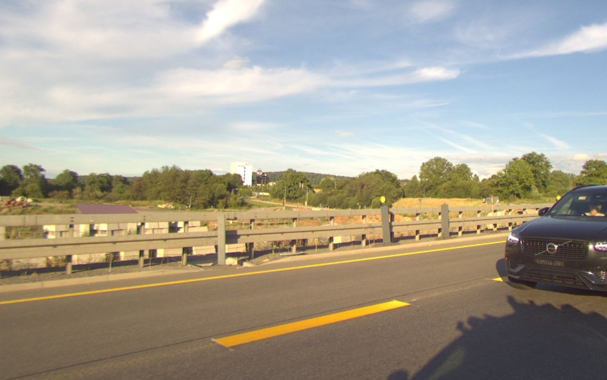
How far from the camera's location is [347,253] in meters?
12.0

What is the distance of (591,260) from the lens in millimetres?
5979

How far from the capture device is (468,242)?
1466cm

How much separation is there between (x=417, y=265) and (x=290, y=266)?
277 cm

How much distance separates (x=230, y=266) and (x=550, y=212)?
6503 mm

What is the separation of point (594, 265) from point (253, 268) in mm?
6176

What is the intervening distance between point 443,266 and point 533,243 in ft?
9.91

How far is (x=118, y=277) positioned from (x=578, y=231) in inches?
301

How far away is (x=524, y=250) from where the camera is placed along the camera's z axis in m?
6.82

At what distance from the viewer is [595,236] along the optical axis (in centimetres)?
598

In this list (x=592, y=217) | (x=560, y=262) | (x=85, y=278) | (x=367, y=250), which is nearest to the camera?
(x=560, y=262)

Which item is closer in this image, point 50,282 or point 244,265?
point 50,282

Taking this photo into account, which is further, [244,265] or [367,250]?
[367,250]

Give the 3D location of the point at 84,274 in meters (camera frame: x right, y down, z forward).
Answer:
(-4.02, 1.51, 8.53)

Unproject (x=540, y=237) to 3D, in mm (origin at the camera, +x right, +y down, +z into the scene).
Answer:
(3581, 694, 6618)

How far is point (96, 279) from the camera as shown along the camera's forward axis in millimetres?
8173

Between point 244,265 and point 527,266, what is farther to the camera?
point 244,265

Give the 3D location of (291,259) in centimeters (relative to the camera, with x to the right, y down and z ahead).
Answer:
(-27, 160, 1071)

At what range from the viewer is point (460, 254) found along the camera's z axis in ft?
38.2

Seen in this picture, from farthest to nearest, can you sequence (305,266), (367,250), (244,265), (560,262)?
(367,250)
(244,265)
(305,266)
(560,262)

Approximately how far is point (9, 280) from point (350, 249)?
295 inches

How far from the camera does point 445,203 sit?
1546 centimetres

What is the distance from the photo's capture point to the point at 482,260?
1049 cm
